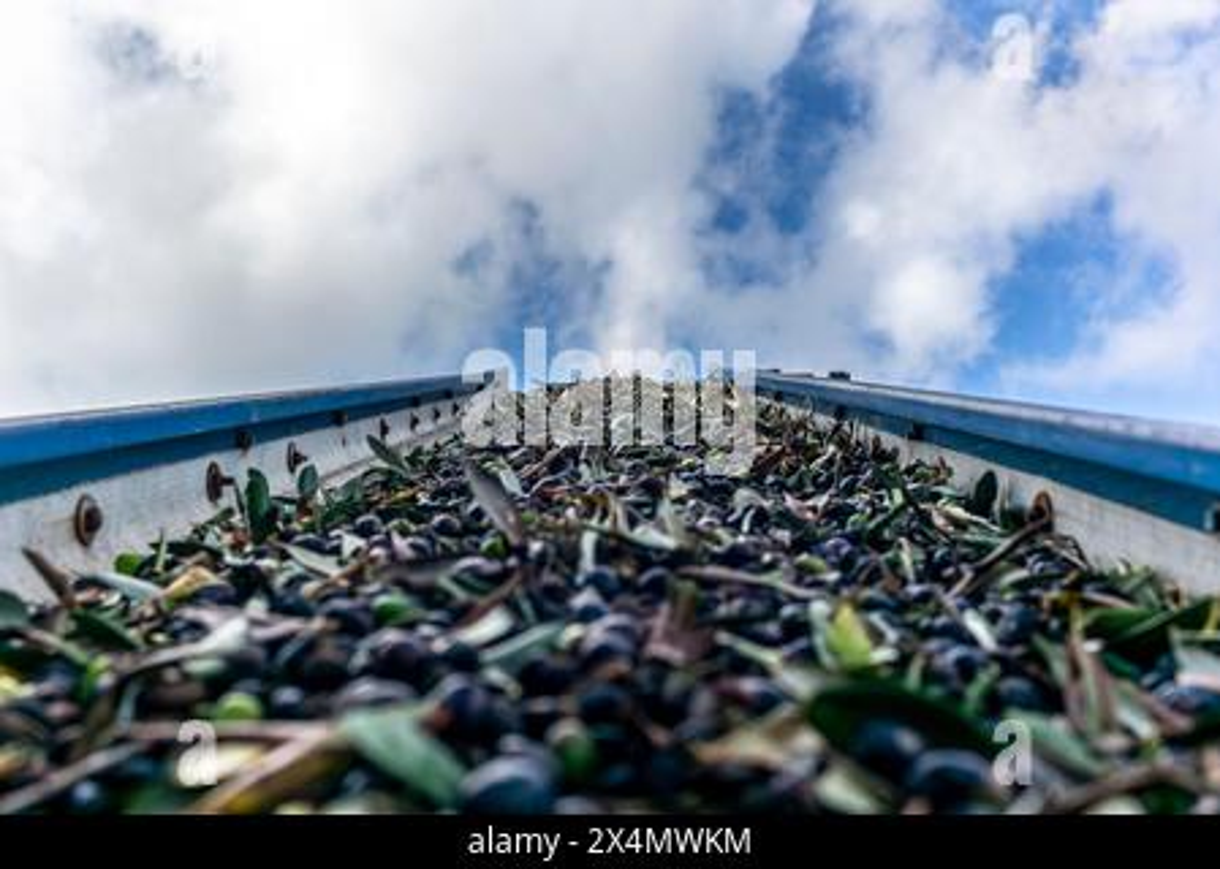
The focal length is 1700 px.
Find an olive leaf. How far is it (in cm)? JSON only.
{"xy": [898, 707], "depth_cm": 36.8}
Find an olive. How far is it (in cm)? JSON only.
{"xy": [509, 788], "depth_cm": 34.8}
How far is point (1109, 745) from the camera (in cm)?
38.3
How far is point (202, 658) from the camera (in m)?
0.42
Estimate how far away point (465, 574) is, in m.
0.49
